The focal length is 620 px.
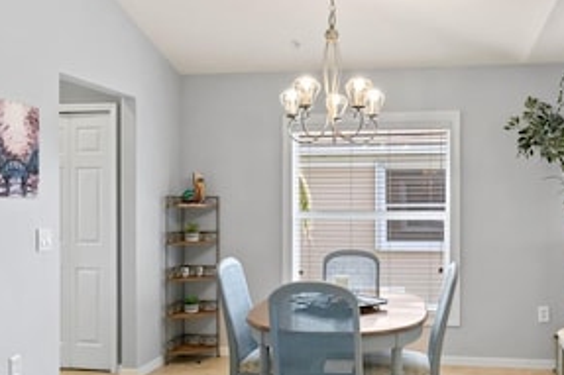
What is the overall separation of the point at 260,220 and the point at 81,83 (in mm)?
1865

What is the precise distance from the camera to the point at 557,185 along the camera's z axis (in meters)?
4.67

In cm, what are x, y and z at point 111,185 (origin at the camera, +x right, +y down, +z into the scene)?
(-127, -1, 481)

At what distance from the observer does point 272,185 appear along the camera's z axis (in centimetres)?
525

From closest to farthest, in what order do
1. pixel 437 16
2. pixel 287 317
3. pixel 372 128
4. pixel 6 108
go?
pixel 287 317, pixel 6 108, pixel 437 16, pixel 372 128

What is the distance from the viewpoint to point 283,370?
2636mm

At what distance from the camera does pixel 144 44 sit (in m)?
4.85

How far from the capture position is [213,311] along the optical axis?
518 cm

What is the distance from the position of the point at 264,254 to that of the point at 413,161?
1.47 meters

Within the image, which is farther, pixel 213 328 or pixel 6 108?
pixel 213 328

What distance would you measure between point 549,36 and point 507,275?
1855mm

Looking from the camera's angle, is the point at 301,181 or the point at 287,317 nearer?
the point at 287,317

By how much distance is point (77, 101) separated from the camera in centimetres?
496

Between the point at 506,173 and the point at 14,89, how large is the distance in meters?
3.46

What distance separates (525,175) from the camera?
4.72m

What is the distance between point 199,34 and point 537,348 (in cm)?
357

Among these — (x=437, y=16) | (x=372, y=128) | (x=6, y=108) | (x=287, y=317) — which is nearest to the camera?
(x=287, y=317)

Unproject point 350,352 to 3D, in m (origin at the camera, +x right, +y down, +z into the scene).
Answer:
(0.30, 0.70, 2.56)

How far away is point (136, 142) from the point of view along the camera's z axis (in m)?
4.75

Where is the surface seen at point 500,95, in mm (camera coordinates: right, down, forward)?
(1747, -734, 4807)

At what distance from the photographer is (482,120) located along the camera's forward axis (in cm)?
482

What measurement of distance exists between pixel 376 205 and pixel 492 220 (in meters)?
0.96

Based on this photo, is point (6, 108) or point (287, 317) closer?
point (287, 317)
